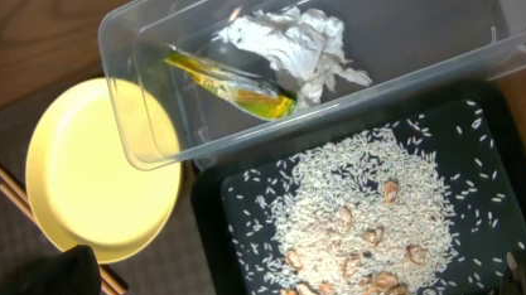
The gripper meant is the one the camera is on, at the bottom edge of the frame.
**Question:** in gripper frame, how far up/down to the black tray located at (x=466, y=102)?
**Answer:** down 4.7 cm

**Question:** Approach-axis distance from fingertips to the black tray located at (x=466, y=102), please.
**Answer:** 25.3 cm

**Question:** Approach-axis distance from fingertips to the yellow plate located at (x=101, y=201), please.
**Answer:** 28.7 cm

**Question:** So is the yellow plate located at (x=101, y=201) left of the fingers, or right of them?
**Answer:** left

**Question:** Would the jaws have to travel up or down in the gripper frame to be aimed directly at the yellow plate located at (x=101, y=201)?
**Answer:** down

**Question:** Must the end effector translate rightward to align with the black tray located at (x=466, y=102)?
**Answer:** yes

